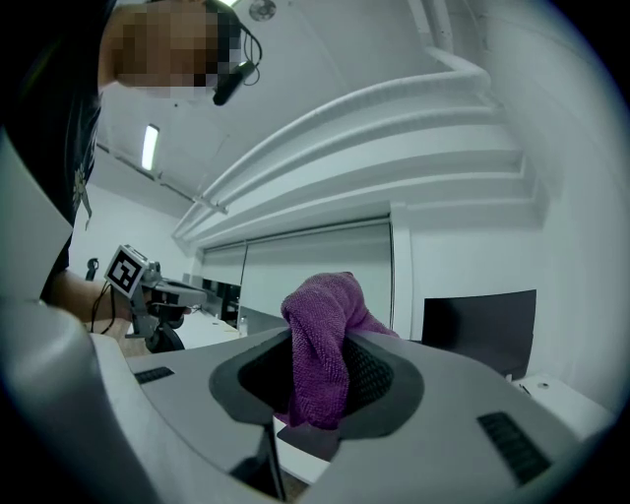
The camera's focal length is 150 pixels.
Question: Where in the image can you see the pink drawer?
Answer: Not in the image.

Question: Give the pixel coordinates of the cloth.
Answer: (320, 345)

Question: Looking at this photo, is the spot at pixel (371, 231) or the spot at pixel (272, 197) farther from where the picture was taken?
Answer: The spot at pixel (272, 197).

